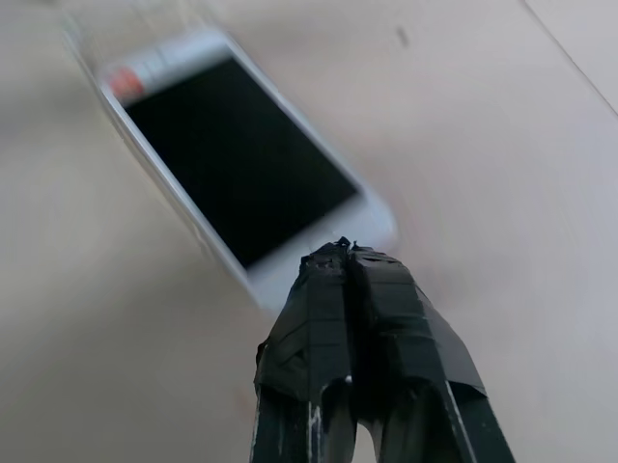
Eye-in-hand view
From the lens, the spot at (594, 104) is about seven inches away.
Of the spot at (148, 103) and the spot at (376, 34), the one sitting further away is the spot at (376, 34).
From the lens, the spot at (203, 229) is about five inches away.
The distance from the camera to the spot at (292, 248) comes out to five inches.
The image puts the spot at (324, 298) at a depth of three inches.
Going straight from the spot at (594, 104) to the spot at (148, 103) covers eight inches.
